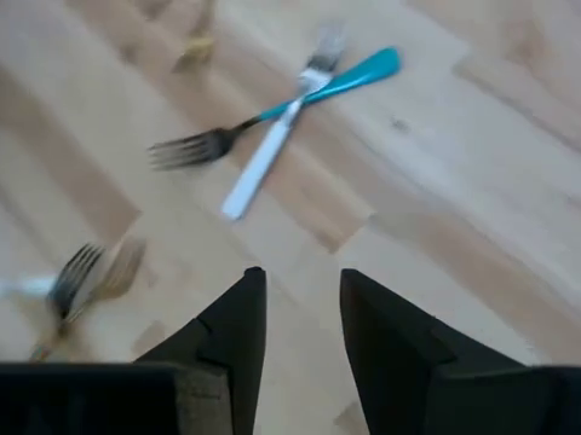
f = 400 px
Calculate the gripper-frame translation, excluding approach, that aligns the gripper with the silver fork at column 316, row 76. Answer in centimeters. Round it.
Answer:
3cm right / 5cm up.
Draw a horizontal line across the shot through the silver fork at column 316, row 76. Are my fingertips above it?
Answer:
No.
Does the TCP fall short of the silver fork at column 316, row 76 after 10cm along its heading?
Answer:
Yes.
